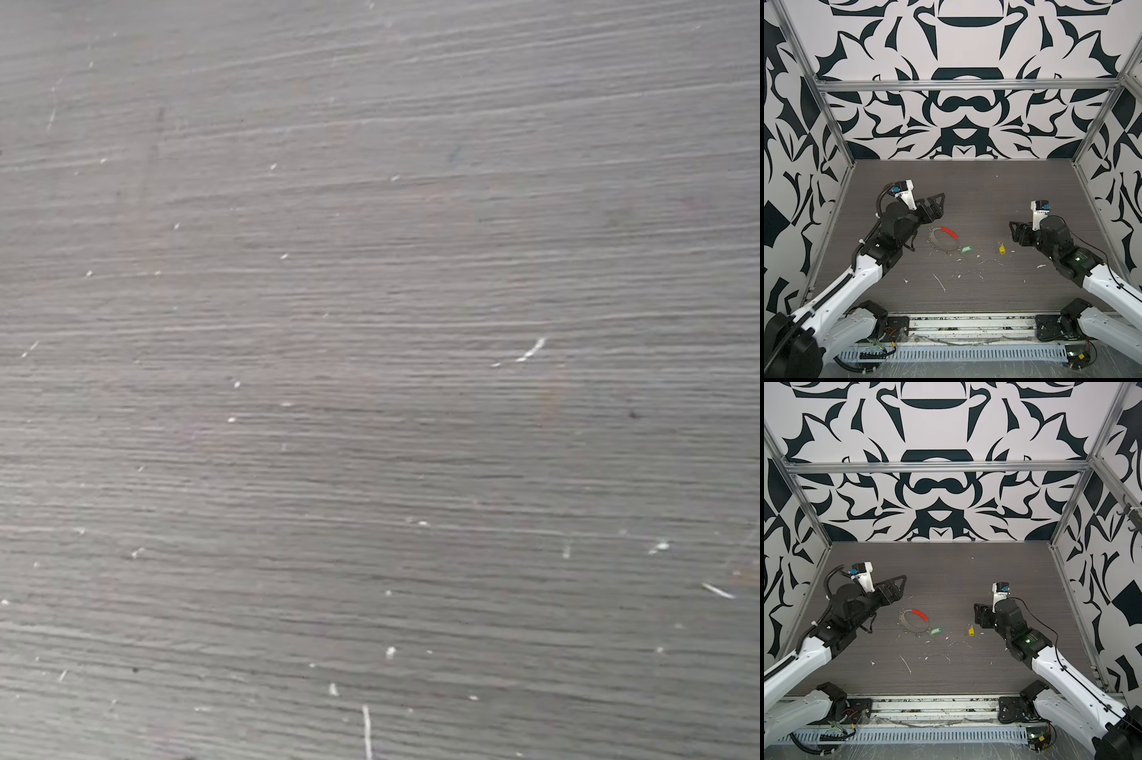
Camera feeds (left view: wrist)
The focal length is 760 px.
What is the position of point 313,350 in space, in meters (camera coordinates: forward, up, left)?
(0.302, 0.010, 0.029)

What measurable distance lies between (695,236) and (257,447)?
0.565 feet

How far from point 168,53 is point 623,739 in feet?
1.119

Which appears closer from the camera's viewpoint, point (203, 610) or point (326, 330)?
point (203, 610)

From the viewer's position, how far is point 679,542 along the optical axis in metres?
0.267

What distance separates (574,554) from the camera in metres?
0.265

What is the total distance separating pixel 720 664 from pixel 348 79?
26.0 cm

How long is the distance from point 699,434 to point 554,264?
0.245ft

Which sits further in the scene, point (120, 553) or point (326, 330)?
point (326, 330)

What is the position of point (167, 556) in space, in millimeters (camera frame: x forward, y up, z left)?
(267, -61, 79)

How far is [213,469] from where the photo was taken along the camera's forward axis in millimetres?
281

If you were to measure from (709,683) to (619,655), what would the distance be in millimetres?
23

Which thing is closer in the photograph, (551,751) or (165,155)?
(551,751)

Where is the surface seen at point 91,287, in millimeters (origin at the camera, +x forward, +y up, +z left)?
(321, 39, 130)

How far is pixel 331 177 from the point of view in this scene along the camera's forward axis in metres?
0.339

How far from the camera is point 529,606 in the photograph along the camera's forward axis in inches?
10.17

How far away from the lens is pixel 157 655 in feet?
0.829

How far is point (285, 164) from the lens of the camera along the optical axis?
13.56 inches

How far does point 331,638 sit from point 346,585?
17mm

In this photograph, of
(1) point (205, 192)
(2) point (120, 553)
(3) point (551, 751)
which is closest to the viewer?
(3) point (551, 751)

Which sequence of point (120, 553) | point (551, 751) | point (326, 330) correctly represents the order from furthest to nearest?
point (326, 330), point (120, 553), point (551, 751)

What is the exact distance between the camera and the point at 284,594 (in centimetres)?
26.1

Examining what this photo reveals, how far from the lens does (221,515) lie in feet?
0.898
